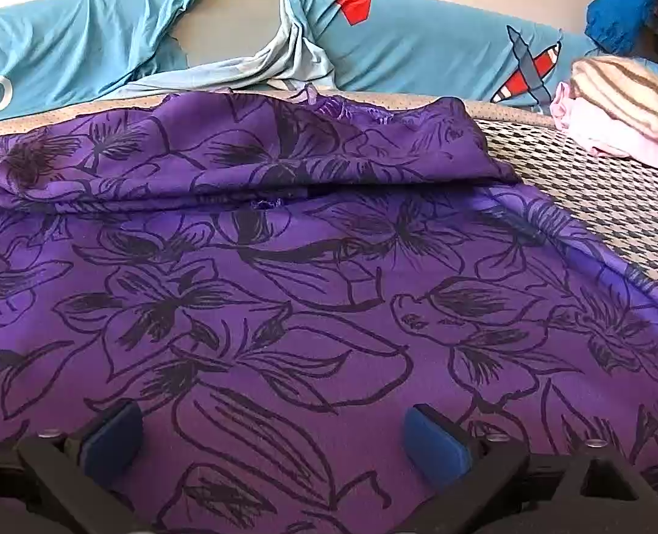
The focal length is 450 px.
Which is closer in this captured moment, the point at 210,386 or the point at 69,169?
the point at 210,386

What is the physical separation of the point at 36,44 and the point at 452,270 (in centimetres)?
51.0

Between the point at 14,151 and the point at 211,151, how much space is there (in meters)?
0.145

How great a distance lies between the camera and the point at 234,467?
5.15 inches

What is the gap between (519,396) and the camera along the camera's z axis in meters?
0.159

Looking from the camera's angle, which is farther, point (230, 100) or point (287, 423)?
point (230, 100)

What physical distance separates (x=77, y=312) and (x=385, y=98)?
465 mm

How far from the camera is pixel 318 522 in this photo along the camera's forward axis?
0.388ft

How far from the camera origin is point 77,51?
16.78 inches

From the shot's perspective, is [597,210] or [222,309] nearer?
[222,309]

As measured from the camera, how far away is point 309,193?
289 millimetres

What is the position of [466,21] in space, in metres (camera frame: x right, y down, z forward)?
(0.213, -0.362, 0.578)

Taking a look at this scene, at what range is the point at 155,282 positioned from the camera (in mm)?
211

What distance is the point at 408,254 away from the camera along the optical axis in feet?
0.840

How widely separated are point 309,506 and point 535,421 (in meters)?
0.089

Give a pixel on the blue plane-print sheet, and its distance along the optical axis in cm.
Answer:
(13, 58), 39.5 cm

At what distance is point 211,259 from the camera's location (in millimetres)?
232

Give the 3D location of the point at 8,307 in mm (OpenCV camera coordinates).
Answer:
(-155, 17, 179)
